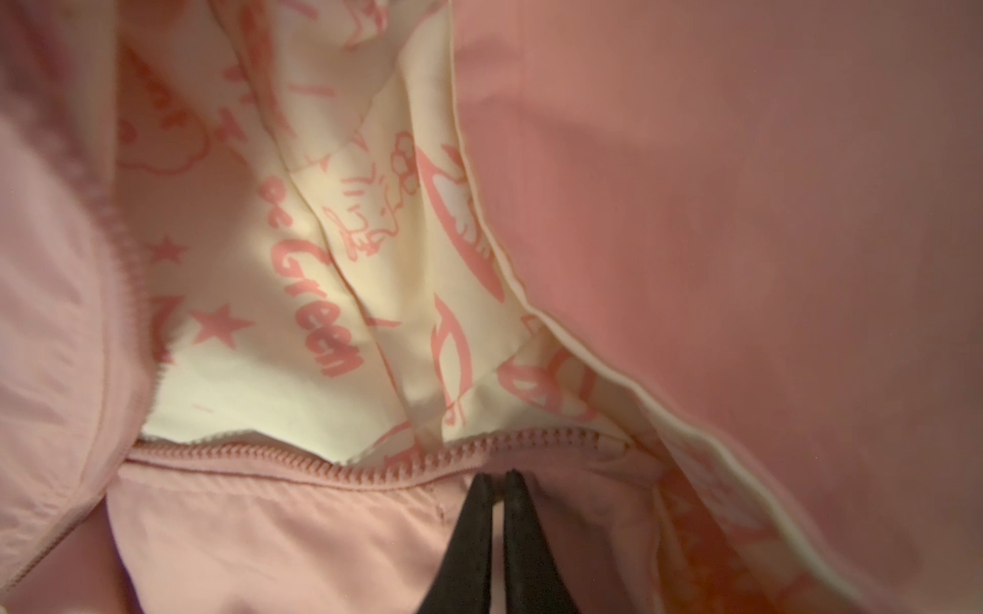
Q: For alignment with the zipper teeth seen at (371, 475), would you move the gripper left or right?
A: left
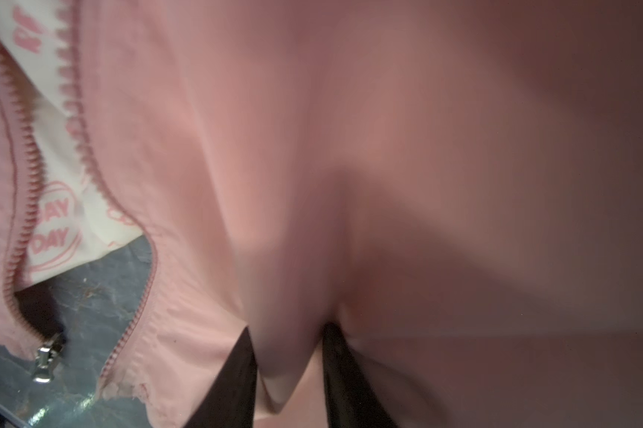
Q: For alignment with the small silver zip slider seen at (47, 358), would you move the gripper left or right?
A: left
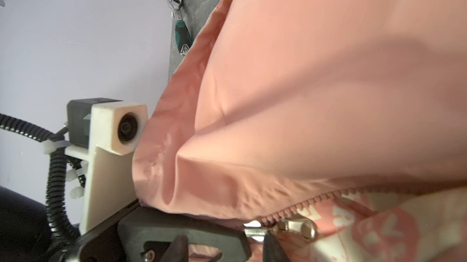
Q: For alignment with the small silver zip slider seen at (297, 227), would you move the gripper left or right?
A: right
